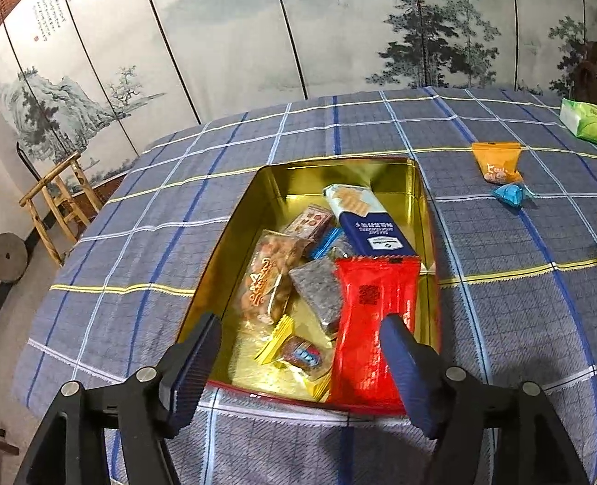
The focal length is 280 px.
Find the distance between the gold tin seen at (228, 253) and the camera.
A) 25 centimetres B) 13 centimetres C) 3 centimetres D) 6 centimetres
A
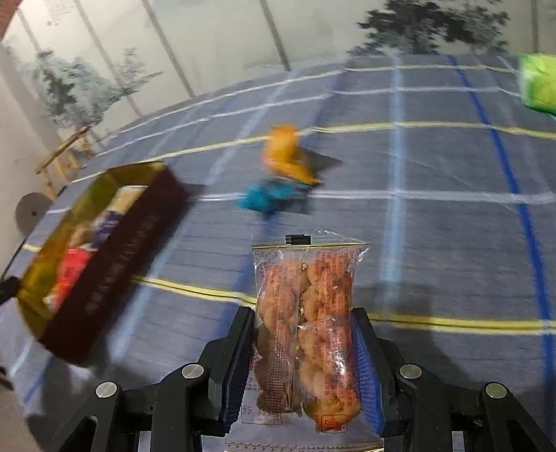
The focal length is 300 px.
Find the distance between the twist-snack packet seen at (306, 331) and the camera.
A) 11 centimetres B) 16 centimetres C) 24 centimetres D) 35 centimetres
A
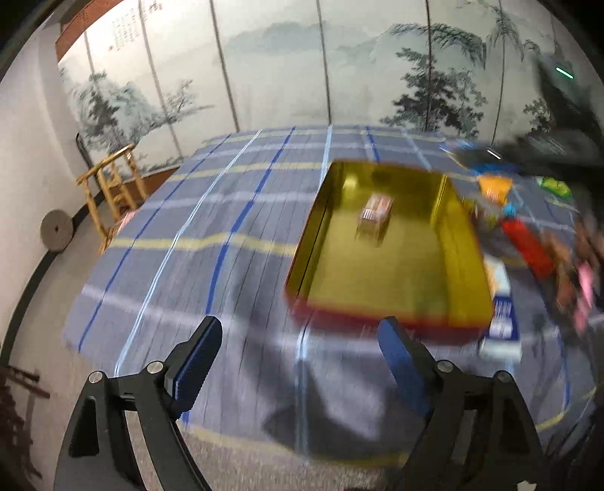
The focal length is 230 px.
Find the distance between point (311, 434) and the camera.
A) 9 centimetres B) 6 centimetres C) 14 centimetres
C
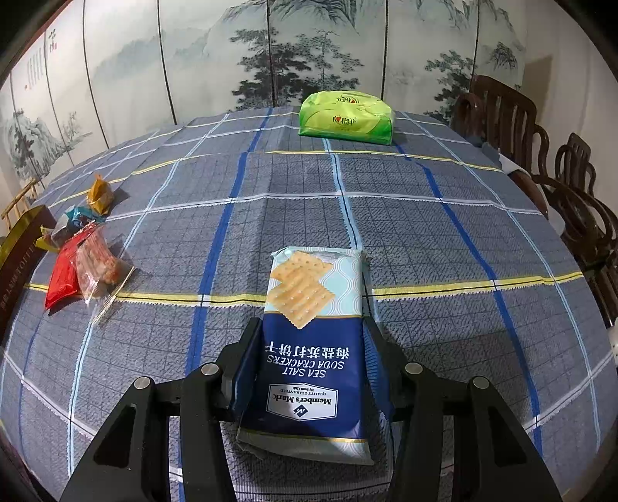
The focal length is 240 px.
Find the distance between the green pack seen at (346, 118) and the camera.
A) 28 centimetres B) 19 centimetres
A
